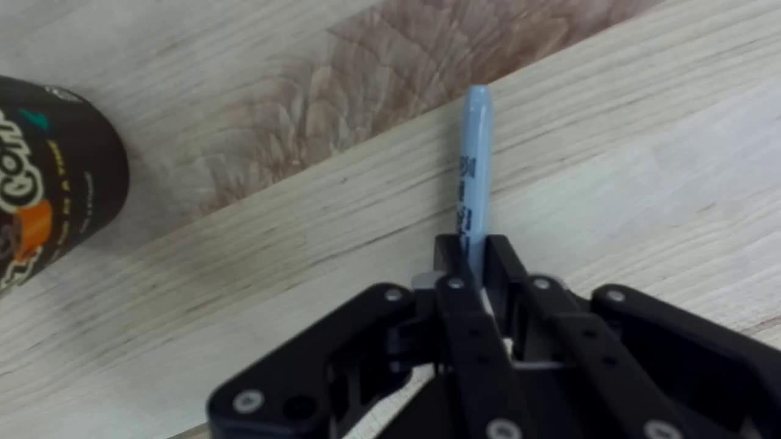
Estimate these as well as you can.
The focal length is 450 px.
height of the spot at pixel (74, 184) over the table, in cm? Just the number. 3.8
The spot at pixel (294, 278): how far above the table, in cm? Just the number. 0.0
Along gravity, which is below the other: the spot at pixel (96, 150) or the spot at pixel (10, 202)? spot at pixel (96, 150)
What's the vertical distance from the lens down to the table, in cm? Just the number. 17.6
